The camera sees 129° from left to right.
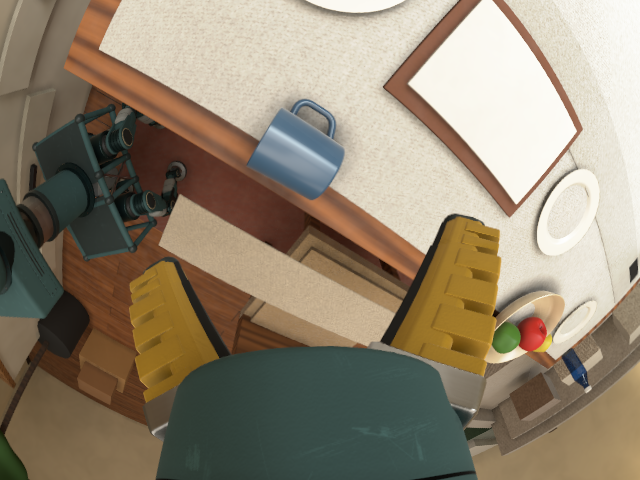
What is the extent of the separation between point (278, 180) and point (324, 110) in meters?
0.118

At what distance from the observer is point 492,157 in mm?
384

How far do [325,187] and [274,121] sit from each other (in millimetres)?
101

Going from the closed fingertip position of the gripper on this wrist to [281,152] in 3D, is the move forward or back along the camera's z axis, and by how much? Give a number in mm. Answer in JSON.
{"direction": "forward", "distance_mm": 199}

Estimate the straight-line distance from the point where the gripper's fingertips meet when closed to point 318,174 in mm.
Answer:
236

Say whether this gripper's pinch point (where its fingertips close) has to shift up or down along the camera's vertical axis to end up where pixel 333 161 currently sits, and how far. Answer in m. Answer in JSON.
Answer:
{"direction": "up", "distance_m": 0.106}

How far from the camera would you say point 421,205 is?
0.450 metres

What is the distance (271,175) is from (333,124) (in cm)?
11.4

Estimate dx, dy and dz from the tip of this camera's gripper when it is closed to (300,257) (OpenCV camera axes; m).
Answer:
(-0.055, 0.041, 0.737)

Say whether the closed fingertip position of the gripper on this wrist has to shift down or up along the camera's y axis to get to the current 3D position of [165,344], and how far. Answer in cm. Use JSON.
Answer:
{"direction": "down", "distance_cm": 1.8}

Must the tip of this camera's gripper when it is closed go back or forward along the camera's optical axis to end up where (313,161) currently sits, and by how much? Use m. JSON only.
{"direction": "forward", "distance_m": 0.210}

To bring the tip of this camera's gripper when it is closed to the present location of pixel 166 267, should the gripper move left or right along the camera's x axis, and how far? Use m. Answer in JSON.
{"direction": "left", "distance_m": 0.058}

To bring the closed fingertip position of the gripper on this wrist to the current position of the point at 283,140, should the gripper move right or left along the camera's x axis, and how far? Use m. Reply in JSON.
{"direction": "left", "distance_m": 0.038}

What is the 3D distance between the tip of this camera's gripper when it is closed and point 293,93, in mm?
314

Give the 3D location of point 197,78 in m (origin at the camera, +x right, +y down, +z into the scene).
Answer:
(-0.170, -0.224, 0.327)

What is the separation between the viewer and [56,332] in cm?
133.8

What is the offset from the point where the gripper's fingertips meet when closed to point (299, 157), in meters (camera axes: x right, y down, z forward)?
(-0.020, -0.108, 0.205)

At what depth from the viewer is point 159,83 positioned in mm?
329

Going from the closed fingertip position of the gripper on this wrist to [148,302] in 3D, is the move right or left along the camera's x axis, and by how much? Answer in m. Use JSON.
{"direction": "left", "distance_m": 0.055}

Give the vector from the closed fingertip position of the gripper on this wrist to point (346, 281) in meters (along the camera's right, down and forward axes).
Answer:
(0.087, 0.119, 0.770)
